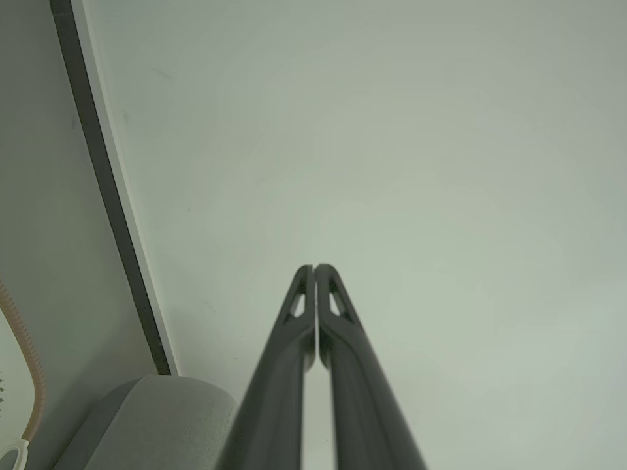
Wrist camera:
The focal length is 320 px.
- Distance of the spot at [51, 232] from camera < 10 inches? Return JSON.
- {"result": false}
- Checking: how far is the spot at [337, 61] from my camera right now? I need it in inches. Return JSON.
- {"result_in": 24.1}
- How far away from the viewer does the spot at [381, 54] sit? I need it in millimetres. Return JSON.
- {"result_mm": 604}
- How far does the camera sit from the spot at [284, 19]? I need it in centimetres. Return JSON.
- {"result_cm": 58.3}
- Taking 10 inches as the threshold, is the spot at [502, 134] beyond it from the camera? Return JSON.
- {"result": true}
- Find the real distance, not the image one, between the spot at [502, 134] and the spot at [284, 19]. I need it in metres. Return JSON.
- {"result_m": 0.484}
